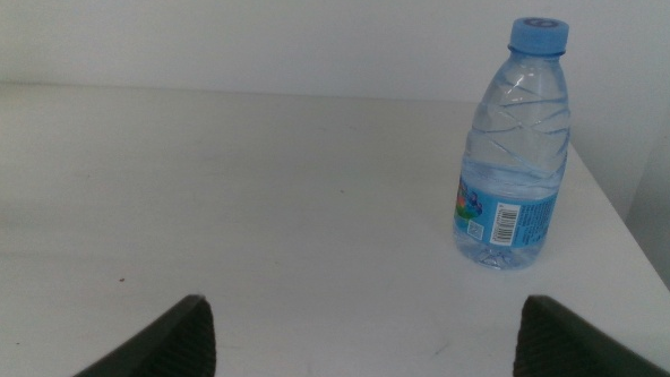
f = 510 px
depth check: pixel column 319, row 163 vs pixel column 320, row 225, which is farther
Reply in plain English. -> For pixel column 319, row 163 versus pixel column 320, row 225, the deeper object is pixel column 319, row 163.
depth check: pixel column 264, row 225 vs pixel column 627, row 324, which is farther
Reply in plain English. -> For pixel column 264, row 225 versus pixel column 627, row 324, the deeper object is pixel column 264, row 225.
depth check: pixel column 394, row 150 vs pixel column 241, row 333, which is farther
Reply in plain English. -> For pixel column 394, row 150 versus pixel column 241, row 333, the deeper object is pixel column 394, row 150.
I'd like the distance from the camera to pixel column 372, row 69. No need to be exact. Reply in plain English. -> Seen from the camera, pixel column 372, row 69 lies at a depth of 62 centimeters.
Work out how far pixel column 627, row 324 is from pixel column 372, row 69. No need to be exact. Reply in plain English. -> The actual distance between pixel column 627, row 324 and pixel column 372, row 69 is close to 40 centimeters.
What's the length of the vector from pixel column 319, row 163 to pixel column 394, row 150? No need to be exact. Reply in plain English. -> As the crow flies, pixel column 319, row 163 to pixel column 394, row 150 is 8 centimeters.
